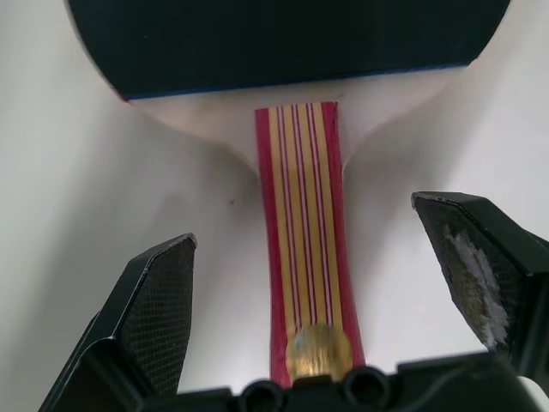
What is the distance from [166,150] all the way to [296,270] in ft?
0.213

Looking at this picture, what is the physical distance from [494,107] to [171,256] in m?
0.124

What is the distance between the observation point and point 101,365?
0.198 feet

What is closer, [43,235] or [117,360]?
[117,360]

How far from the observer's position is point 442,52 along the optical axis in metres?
0.110

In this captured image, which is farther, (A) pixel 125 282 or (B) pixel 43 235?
(B) pixel 43 235

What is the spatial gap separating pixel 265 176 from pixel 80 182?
2.80 inches

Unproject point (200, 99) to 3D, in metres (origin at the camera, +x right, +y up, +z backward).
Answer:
(-0.025, 0.038, -0.122)

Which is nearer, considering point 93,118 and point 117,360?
point 117,360

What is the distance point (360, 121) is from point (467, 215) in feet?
0.189

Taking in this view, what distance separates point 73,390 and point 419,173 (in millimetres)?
118

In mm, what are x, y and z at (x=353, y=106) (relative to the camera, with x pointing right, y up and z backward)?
(30, 36, -120)

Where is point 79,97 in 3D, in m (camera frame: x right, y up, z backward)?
(-0.069, 0.039, -0.122)

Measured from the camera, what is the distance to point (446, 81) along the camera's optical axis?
4.77 inches

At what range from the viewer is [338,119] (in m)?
0.120

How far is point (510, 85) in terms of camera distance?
122 mm

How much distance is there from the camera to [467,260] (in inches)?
3.00

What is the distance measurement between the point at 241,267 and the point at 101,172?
6.3 cm

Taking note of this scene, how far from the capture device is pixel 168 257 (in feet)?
0.285

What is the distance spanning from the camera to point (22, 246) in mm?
125

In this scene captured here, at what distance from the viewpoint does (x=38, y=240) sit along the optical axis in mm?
125
